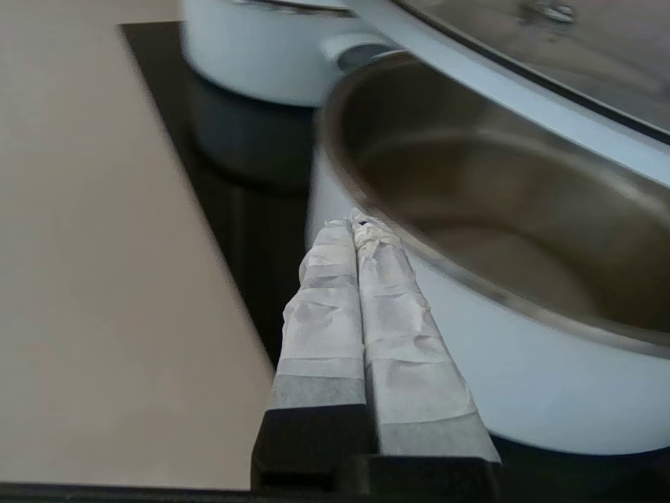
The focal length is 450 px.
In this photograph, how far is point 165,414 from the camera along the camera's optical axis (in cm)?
24.2

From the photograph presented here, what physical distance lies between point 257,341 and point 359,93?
199 millimetres

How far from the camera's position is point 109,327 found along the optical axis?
0.274 metres

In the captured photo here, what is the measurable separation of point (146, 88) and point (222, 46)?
11.1cm

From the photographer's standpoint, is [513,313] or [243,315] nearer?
[513,313]

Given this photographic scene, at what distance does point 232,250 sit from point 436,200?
0.627 ft

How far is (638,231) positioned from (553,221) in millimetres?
62

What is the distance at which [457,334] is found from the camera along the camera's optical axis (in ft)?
0.732

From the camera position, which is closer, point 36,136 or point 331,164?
point 331,164

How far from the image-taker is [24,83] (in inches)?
19.84

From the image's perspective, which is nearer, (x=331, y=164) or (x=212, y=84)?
(x=331, y=164)

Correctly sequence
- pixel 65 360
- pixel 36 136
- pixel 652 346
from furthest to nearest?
pixel 36 136 > pixel 65 360 > pixel 652 346

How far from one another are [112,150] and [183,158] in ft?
0.223

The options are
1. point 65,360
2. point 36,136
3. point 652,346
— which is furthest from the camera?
point 36,136

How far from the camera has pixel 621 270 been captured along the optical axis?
1.166 feet

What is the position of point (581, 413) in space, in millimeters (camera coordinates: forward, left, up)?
(226, -123, -81)

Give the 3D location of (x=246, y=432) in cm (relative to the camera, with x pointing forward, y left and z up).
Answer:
(24.0, 4.8, -9.8)

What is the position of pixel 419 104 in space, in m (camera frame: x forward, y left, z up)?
(0.407, -0.075, 0.132)

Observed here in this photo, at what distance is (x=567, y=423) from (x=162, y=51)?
0.630m

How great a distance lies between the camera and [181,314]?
29.1 centimetres

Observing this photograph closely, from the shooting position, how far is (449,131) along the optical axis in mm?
423

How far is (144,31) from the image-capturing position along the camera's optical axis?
641 mm

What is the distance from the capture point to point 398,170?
406 mm
